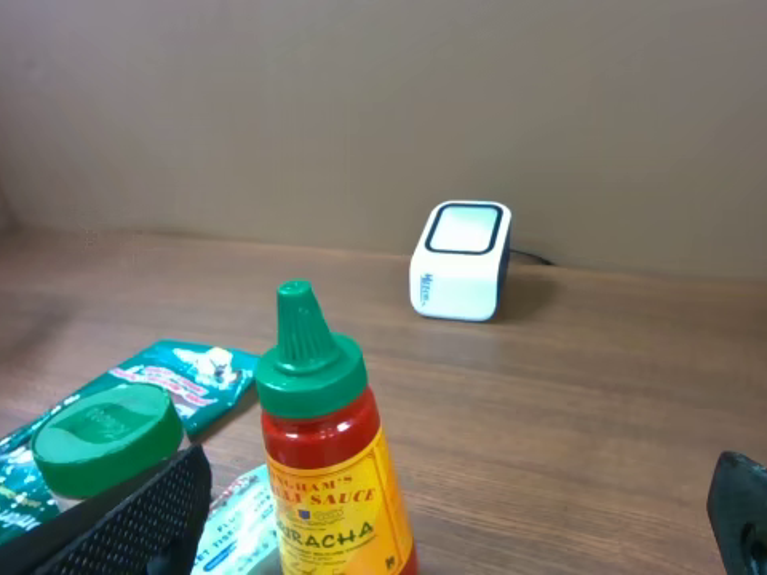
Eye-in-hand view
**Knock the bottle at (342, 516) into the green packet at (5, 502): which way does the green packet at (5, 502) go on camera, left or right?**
left

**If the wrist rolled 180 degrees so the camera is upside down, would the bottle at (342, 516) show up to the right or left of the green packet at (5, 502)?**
left

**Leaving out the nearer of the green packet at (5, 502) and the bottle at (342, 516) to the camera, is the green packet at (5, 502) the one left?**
yes

